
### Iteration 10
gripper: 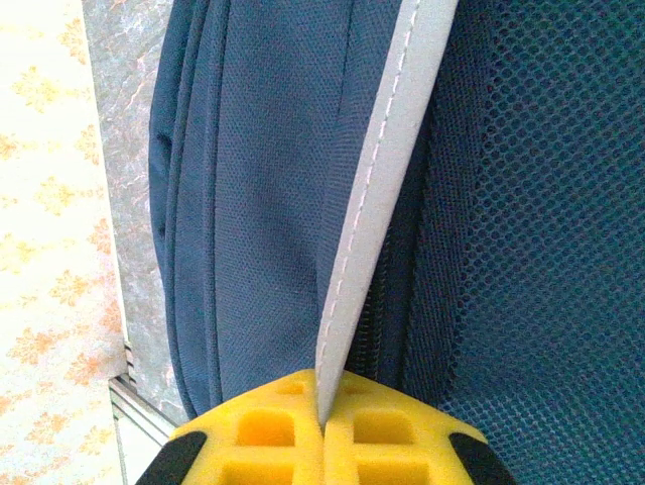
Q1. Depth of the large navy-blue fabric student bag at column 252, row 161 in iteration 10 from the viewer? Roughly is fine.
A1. 14 centimetres


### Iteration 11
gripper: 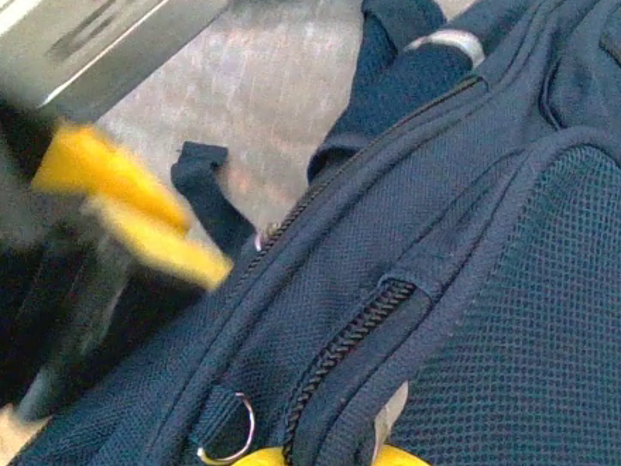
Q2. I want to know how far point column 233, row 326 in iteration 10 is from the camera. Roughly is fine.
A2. 15 centimetres


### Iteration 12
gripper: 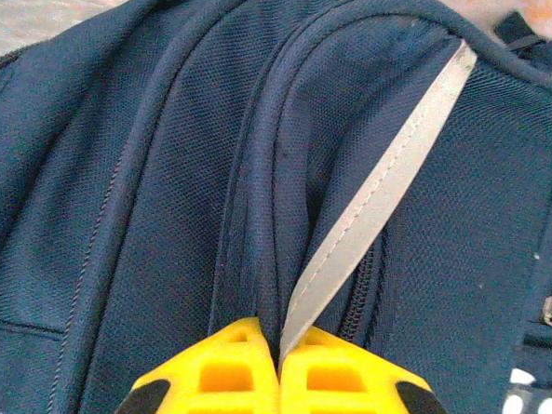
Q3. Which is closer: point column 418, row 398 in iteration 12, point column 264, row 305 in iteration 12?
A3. point column 418, row 398 in iteration 12

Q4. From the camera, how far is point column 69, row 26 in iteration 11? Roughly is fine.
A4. 10 centimetres


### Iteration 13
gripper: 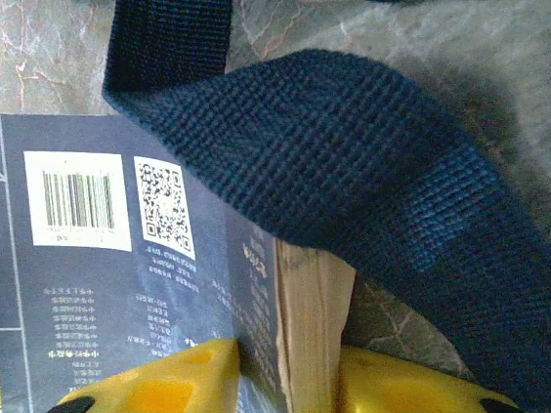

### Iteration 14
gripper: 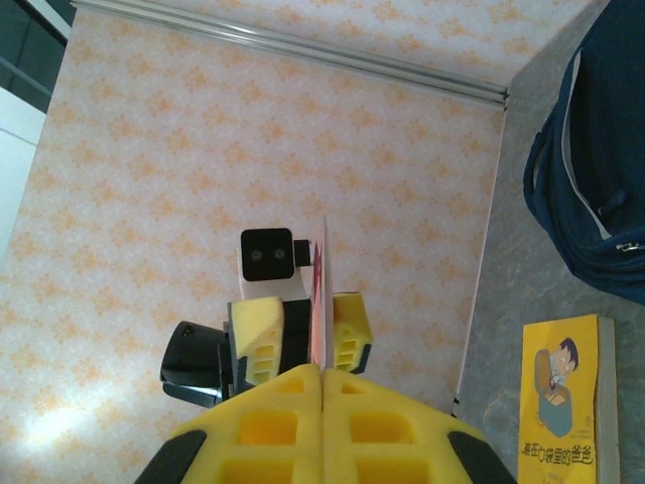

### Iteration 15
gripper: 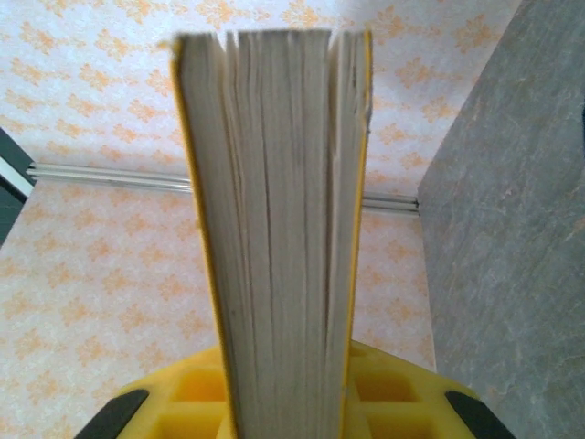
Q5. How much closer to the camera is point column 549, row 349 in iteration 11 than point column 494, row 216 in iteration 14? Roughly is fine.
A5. 61 centimetres

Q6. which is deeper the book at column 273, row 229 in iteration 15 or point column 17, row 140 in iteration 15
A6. point column 17, row 140 in iteration 15

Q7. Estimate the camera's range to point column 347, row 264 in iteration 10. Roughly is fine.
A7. 7 centimetres

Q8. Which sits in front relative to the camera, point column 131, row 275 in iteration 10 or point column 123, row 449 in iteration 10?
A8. point column 131, row 275 in iteration 10

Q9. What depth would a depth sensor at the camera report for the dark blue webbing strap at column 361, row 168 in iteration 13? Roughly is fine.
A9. 6 centimetres

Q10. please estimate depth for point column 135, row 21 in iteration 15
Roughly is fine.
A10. 54 centimetres

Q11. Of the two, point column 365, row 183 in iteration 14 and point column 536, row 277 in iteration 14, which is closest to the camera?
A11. point column 536, row 277 in iteration 14

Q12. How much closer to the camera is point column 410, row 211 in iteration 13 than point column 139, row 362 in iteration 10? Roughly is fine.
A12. 52 centimetres

